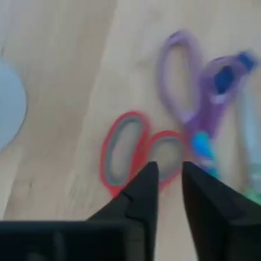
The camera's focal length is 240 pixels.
* **the scissors at (154, 148) distance from viewpoint (cm):** 21
* **camera-to-spot at pixel (54, 212) distance (cm):** 21
* **distant one of the spot at pixel (221, 212), the spot at pixel (48, 144):** spot at pixel (48, 144)
* **the spot at pixel (6, 90) distance from the scissors at (154, 148) (cm):** 13
* **far object the spot at pixel (163, 249) vs the spot at pixel (106, 216):** spot at pixel (163, 249)
* **depth to the spot at pixel (202, 44) (cm):** 21
* **measured distance the spot at pixel (163, 249) to the spot at pixel (202, 44) (cm):** 19
